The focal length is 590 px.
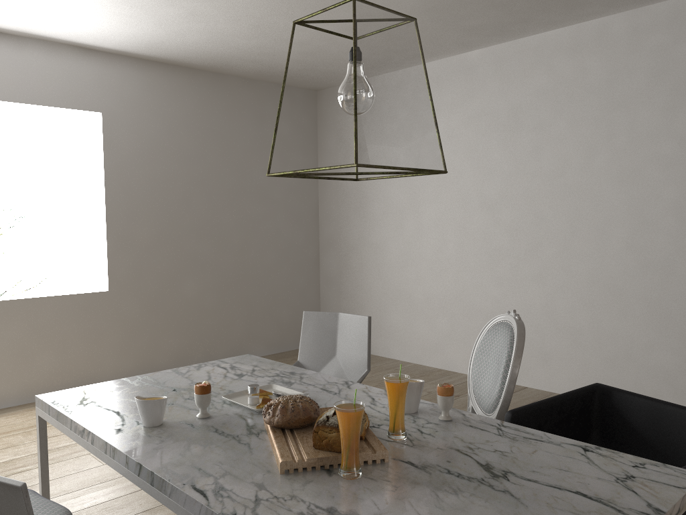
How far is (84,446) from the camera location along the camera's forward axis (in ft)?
5.59

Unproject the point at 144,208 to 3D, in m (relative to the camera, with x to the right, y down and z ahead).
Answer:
(-1.48, -0.37, 4.41)

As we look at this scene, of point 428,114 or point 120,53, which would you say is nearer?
point 428,114

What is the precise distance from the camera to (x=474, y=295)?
4381 millimetres

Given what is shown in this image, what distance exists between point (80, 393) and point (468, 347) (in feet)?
9.97

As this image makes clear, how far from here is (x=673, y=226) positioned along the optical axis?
338 centimetres

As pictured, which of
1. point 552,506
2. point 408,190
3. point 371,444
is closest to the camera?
point 552,506

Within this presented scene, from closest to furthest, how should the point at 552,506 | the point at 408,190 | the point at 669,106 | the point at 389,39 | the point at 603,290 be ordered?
the point at 552,506 < the point at 389,39 < the point at 669,106 < the point at 603,290 < the point at 408,190

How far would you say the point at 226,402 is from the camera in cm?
191

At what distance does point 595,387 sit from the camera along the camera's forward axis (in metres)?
2.02

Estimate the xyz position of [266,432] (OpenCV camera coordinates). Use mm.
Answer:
(-208, 480, 1627)

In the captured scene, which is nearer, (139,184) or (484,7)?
(484,7)

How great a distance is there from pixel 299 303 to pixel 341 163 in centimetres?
133

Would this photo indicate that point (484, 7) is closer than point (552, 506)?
No

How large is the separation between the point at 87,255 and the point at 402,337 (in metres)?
2.57

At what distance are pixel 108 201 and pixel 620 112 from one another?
3432mm

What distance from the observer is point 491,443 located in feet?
5.01

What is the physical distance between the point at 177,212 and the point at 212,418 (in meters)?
3.09

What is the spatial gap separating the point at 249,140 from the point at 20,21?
1917 mm

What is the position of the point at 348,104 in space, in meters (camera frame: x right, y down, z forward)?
(0.01, -0.35, 1.38)

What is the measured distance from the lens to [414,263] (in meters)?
4.78

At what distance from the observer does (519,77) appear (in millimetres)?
4028

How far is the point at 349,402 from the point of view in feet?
4.48
